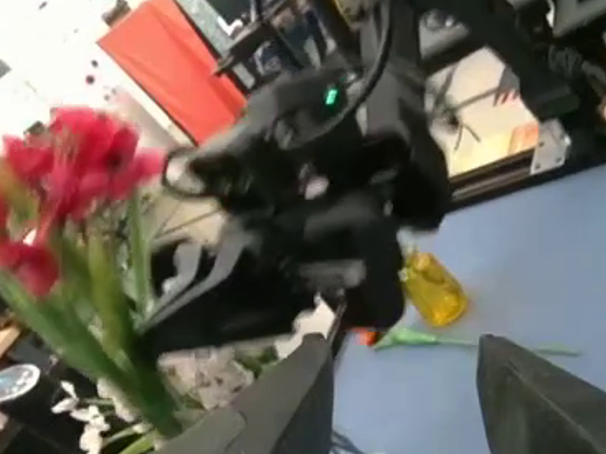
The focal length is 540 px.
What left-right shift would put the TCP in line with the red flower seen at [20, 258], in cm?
left: 14.5 centimetres

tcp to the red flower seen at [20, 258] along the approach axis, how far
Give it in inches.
4.0 inches

